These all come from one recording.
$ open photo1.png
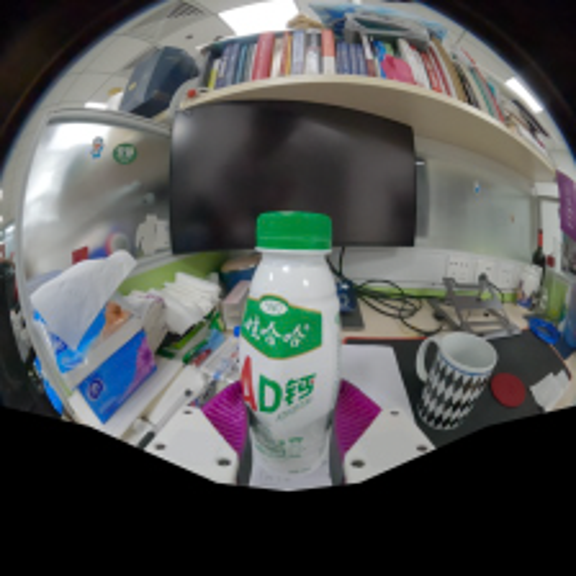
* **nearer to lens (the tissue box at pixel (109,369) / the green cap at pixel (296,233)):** the green cap
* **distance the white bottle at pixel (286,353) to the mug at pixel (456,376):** 0.19 m
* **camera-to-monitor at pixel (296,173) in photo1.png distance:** 0.41 m
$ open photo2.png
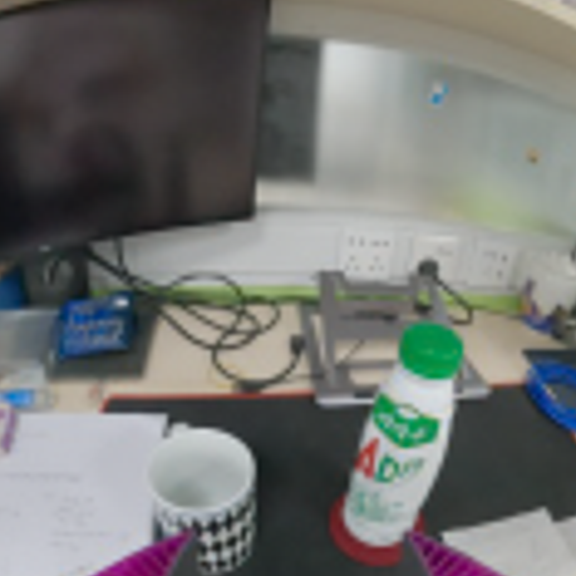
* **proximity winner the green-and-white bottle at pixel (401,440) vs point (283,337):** the green-and-white bottle at pixel (401,440)
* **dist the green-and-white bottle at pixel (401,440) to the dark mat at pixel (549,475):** 0.27 m
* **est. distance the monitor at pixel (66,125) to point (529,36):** 0.59 m
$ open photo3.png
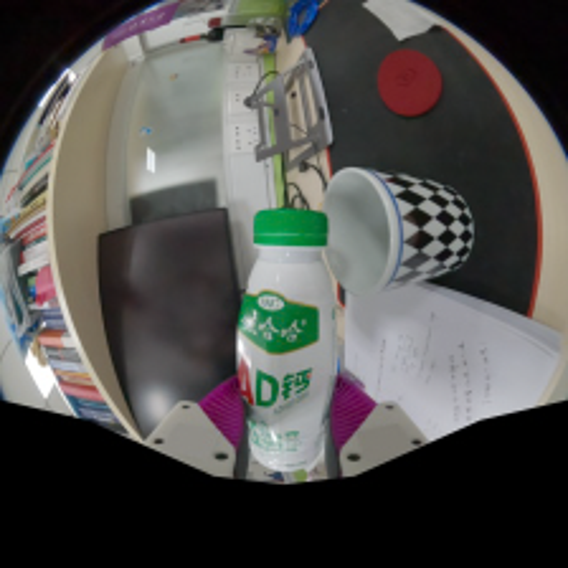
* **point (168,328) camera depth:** 0.40 m
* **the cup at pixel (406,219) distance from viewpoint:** 0.09 m
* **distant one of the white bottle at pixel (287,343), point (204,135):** point (204,135)
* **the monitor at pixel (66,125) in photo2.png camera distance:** 0.43 m
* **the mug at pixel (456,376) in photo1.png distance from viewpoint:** 0.16 m
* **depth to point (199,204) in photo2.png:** 0.55 m
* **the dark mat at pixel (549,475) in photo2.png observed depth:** 0.38 m
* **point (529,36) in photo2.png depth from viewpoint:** 0.43 m
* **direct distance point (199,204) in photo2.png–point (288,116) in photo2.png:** 0.18 m
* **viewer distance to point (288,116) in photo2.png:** 0.58 m
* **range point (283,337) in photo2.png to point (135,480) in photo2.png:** 0.31 m
